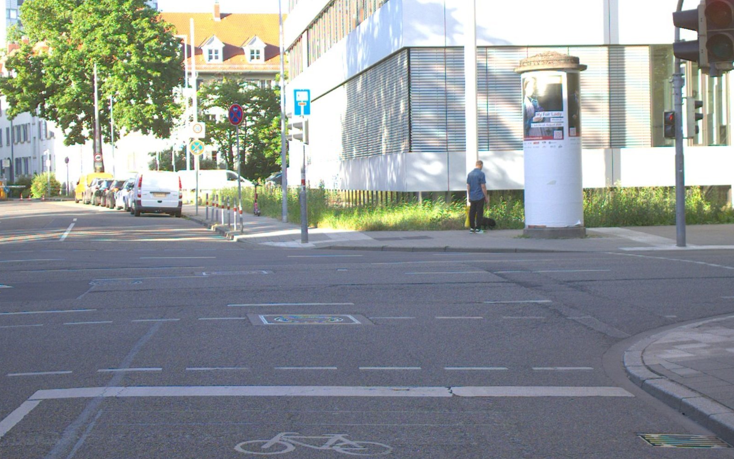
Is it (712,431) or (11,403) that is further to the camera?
(11,403)

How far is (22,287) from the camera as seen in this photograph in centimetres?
2267

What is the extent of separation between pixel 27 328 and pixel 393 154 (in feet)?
125

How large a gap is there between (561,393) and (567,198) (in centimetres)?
2482

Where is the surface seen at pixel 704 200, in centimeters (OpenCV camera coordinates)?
(879, -75, 4136)

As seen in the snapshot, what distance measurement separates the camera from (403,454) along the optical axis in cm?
905

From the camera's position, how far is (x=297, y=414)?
1053cm

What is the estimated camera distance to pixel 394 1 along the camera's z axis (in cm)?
5419

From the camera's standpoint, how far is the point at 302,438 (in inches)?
375

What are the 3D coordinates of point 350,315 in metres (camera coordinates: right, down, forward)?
(-0.18, 0.93, 17.33)

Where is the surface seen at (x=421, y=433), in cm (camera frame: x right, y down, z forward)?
(34, 125, 983)

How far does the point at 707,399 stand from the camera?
10.9 m

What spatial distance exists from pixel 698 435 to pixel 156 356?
5.36 m

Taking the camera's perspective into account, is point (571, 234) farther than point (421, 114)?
No

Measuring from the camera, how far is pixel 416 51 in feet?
158

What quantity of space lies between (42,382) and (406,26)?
124ft

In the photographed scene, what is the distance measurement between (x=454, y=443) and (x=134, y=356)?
4.89m

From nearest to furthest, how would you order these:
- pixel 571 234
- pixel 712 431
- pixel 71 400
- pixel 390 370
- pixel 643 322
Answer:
pixel 712 431
pixel 71 400
pixel 390 370
pixel 643 322
pixel 571 234

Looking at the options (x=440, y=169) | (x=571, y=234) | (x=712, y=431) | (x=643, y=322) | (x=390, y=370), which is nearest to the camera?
(x=712, y=431)

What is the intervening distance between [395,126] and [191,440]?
44142mm

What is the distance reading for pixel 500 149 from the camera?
47.2 meters

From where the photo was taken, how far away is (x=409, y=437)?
31.8 ft
